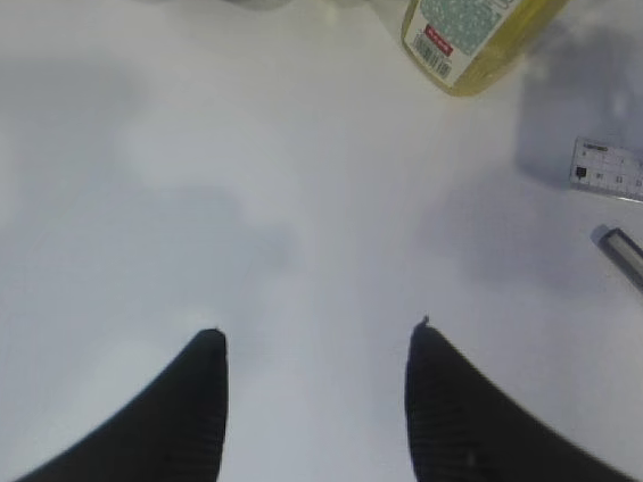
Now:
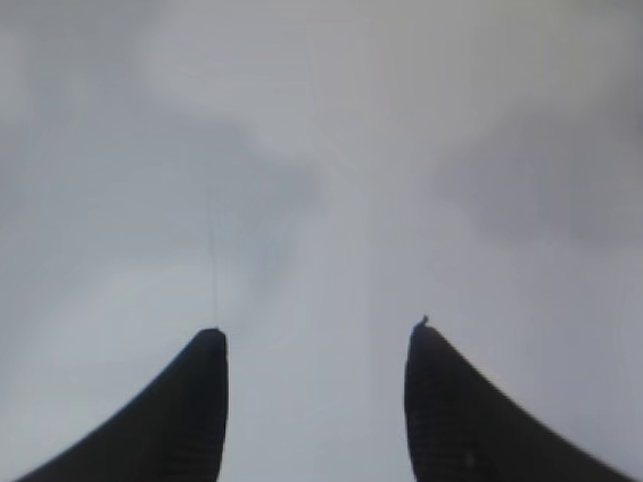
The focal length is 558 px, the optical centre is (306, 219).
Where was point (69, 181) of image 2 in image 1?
[50, 305]
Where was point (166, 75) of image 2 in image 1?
[145, 202]
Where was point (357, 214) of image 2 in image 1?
[327, 326]
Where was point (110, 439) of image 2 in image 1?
on the gripper
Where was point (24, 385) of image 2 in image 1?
out of view
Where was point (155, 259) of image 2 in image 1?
[131, 380]
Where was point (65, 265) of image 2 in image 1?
[42, 389]
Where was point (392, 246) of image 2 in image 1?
[361, 356]
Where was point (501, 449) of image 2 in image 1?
on the gripper
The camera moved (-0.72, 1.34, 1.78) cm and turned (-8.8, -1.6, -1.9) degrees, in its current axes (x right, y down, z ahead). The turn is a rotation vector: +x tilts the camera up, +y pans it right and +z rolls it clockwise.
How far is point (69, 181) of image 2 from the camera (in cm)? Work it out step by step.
Same point in image 1: (50, 305)
Lens distortion: small
Without the rotation = (50, 305) rotated by (8.8, 1.6, 1.9) degrees = (70, 210)
Shift in y = 210 - 181 = 29 px
Pixels from centre = 210 - 219 = -9 px
Depth = (focal length * move down - pixels from centre * move ahead) / shift = (558 * 1.34 - (-9) * 1.78) / 29 = (747.72 - (-16.02)) / 29 = 763.74 / 29 = 26.3 cm
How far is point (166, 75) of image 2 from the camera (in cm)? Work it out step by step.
Same point in image 1: (145, 202)
Lens distortion: small
Without the rotation = (145, 202) rotated by (8.8, 1.6, 1.9) degrees = (161, 110)
Shift in y = 110 - 75 = 35 px
Pixels from centre = 110 - 219 = -109 px
Depth = (focal length * move down - pixels from centre * move ahead) / shift = (558 * 1.34 - (-109) * 1.78) / 35 = (747.72 - (-194.02)) / 35 = 941.74 / 35 = 26.9 cm
